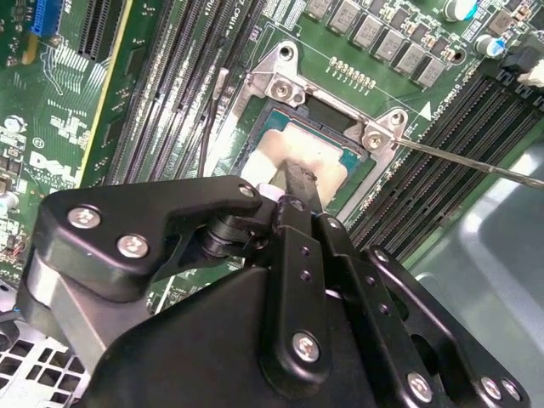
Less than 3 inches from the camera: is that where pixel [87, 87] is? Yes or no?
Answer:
no
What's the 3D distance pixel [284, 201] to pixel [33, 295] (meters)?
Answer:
0.077 meters
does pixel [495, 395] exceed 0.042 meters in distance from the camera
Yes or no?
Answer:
yes
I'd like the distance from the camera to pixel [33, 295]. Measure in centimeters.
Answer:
7.2 centimeters
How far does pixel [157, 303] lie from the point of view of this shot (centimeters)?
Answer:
21.1 centimeters
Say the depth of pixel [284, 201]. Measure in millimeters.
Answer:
121 millimeters
